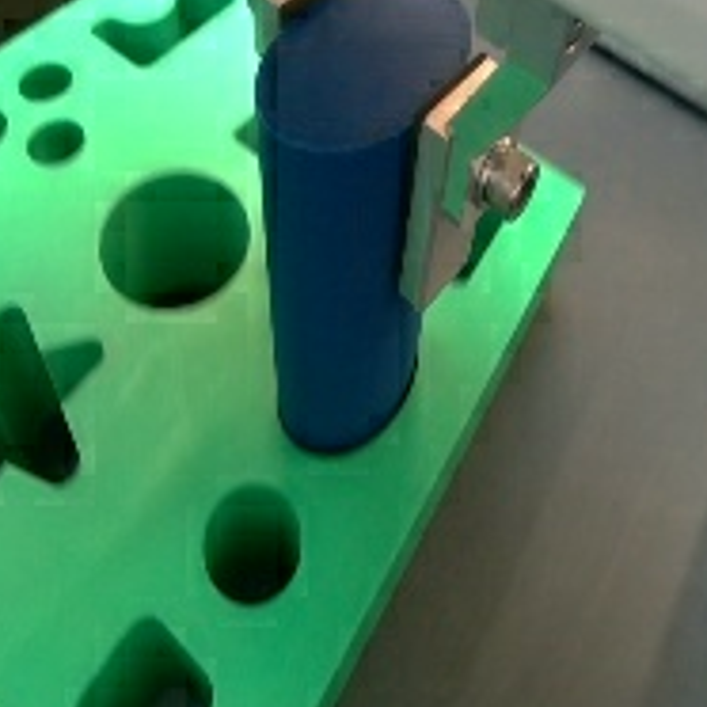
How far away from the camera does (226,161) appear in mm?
230

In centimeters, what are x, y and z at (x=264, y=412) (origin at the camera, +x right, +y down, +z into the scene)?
(-2.8, 1.3, 18.3)

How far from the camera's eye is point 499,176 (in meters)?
0.11

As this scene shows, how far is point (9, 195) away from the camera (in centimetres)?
21.1

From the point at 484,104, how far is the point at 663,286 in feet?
0.75

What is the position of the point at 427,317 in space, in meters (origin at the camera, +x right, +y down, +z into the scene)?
(0.025, -0.009, 0.207)

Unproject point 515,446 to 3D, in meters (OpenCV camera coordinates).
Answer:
(0.065, 0.028, 0.245)

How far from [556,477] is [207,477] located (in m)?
0.14

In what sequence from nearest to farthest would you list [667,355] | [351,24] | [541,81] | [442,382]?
[541,81] < [351,24] < [442,382] < [667,355]

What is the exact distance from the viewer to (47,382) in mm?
215

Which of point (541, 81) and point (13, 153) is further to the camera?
point (13, 153)

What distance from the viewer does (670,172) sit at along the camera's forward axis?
337mm

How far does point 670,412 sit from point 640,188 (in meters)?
0.11

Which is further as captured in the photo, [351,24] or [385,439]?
[385,439]

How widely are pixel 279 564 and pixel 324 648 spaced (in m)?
0.04

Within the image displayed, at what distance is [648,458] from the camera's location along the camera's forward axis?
25.0cm

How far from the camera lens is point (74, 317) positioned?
190 mm

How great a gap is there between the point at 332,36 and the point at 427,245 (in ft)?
0.14

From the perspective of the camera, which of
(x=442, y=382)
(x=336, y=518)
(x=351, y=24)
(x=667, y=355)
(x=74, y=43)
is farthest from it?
(x=667, y=355)

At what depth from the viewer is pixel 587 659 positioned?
0.691 ft

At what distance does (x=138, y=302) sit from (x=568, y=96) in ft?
0.87

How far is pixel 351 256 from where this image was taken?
133 mm

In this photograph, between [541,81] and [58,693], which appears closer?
[541,81]
